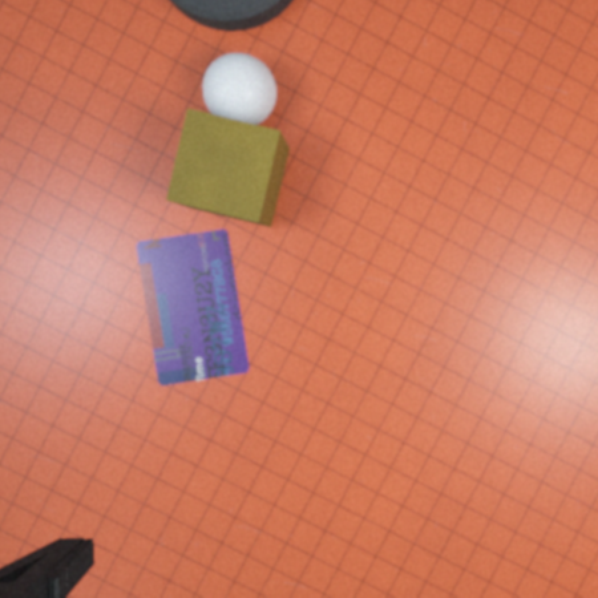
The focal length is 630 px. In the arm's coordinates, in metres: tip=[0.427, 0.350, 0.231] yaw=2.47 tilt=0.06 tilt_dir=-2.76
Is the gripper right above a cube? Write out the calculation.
Cube: at (229, 168)
Where the gripper would land: (362, 356)
Gap right in the picture ≈ -0.069 m
Gap up in the picture ≈ 0.104 m
Picture right, in the arm's axes = (cos(yaw), sin(yaw)) = (cos(2.47), sin(2.47)) = (-0.783, 0.622)
Picture up, in the arm's axes = (-sin(yaw), cos(yaw)) = (-0.622, -0.783)
Move = gap right × picture right + gap up × picture up = -0.069 × (-0.783, 0.622) + 0.104 × (-0.622, -0.783) = (-0.011, -0.124) m
Target = tip + move = (0.427, 0.350) + (-0.011, -0.124) = (0.416, 0.226) m
Distance to move = √((-0.011)² + (-0.124)²) = 0.124 m
Lined up (within 0.02 m)? 0.124 ≥ 0.02, so no
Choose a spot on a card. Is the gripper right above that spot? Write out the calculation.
Card: at (193, 307)
Where the gripper would land: (362, 356)
Gap right in the picture ≈ -0.100 m
Gap up in the picture ≈ 0.029 m
Picture right, in the arm's axes = (cos(yaw), sin(yaw)) = (cos(2.47), sin(2.47)) = (-0.783, 0.622)
Picture up, in the arm's axes = (-sin(yaw), cos(yaw)) = (-0.622, -0.783)
Move = gap right × picture right + gap up × picture up = -0.100 × (-0.783, 0.622) + 0.029 × (-0.622, -0.783) = (0.060, -0.085) m
Target = tip + move = (0.427, 0.350) + (0.060, -0.085) = (0.487, 0.265) m
Distance to move = √(0.060² + (-0.085)²) = 0.104 m
Lined up (within 0.02 m)? 0.104 ≥ 0.02, so no
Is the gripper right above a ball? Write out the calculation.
Ball: at (239, 88)
Where the gripper would land: (362, 356)
Gap right in the picture ≈ -0.065 m
Gap up in the picture ≈ 0.148 m
Picture right, in the arm's axes = (cos(yaw), sin(yaw)) = (cos(2.47), sin(2.47)) = (-0.783, 0.622)
Picture up, in the arm's axes = (-sin(yaw), cos(yaw)) = (-0.622, -0.783)
Move = gap right × picture right + gap up × picture up = -0.065 × (-0.783, 0.622) + 0.148 × (-0.622, -0.783) = (-0.041, -0.156) m
Target = tip + move = (0.427, 0.350) + (-0.041, -0.156) = (0.386, 0.194) m
Distance to move = √((-0.041)² + (-0.156)²) = 0.161 m
Lined up (within 0.02 m)? 0.161 ≥ 0.02, so no
